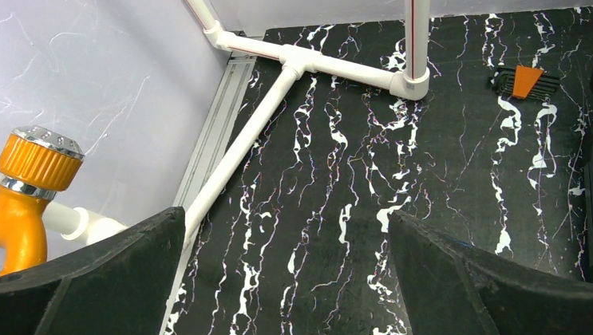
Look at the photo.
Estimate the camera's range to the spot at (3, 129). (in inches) 13.4
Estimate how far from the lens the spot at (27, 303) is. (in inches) 2.4
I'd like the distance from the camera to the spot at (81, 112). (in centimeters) 41.8
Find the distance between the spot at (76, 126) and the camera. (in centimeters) 41.4
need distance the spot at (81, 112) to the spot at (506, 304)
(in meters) 0.474
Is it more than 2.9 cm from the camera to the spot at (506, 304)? Yes
